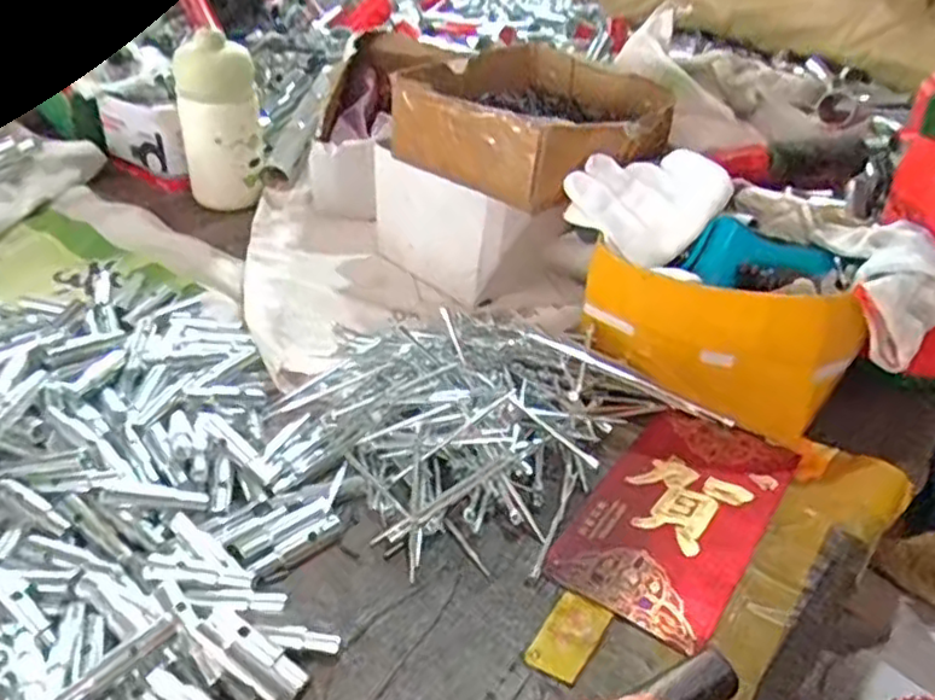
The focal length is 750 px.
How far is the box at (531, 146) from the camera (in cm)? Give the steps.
Endpoints: (396, 71), (655, 157)
Physical size: about 20.4 cm
Size in pixels = sqrt((655 - 396)^2 + (157 - 71)^2) = 273 px
Depth = focal length * physical size / size in pixels = 750 * 20.4 / 273 = 56.0 cm
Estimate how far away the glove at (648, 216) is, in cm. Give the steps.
Endpoints: (563, 188), (734, 188)
Physical size: about 11.1 cm
Size in pixels = 734 - 563 = 171 px
Depth = focal length * physical size / size in pixels = 750 * 11.1 / 171 = 48.7 cm
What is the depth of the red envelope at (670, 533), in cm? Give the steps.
Endpoints: (735, 429), (634, 626)
Physical size: about 12.1 cm
Size in pixels = sqrt((735 - 634)^2 + (626 - 429)^2) = 221 px
Depth = focal length * physical size / size in pixels = 750 * 12.1 / 221 = 41.1 cm
